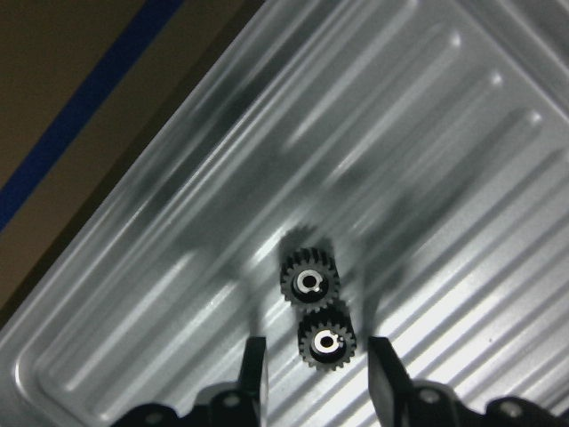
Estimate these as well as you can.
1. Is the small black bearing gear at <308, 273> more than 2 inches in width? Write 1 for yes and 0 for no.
0
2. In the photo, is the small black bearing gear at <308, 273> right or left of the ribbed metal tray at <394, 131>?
left
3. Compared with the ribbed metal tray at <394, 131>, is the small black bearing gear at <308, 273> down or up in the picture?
down
